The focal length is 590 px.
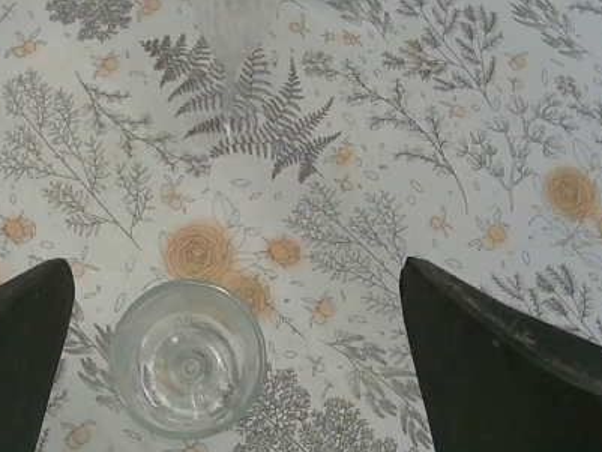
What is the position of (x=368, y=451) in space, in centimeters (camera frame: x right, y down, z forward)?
(3.9, 13.4, 36.3)

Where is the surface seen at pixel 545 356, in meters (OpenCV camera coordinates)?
(0.035, 0.019, 0.090)

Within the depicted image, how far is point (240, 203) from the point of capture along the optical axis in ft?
1.29

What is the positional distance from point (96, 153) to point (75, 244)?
6.3 cm

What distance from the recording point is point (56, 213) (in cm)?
37.0

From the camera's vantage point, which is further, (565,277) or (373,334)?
(565,277)

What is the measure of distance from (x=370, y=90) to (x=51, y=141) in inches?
8.97

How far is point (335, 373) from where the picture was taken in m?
0.37

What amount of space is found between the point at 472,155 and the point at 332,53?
12.5 cm

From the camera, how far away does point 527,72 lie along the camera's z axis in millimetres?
458

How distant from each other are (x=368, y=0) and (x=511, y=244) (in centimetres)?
21.0

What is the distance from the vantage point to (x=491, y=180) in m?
0.43

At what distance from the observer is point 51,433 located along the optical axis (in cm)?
33.5

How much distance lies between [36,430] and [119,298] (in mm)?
248

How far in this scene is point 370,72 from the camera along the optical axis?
436mm

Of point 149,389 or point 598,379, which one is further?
point 149,389

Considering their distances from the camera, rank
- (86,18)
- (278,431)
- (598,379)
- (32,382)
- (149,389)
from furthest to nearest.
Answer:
1. (86,18)
2. (278,431)
3. (149,389)
4. (32,382)
5. (598,379)

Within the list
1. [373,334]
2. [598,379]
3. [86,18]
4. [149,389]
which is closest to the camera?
[598,379]

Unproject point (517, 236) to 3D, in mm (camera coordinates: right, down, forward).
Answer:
(146, 7, 417)

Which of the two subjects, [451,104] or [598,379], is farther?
[451,104]

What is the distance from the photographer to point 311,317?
1.243 ft

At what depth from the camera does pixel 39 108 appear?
1.275ft

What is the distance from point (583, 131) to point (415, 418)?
0.24 metres
